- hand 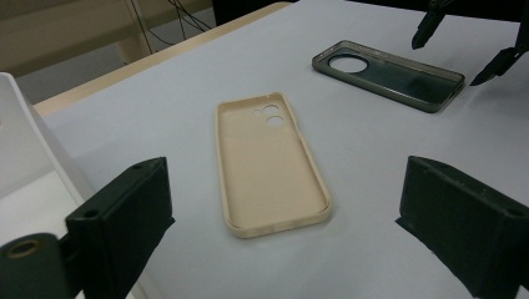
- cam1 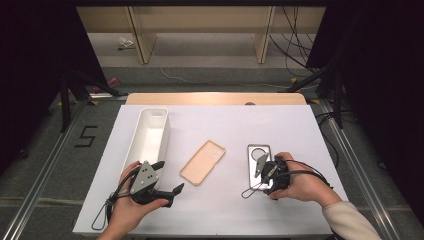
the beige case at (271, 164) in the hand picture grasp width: 83 mm
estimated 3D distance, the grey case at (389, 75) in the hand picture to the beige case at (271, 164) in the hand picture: 202 mm
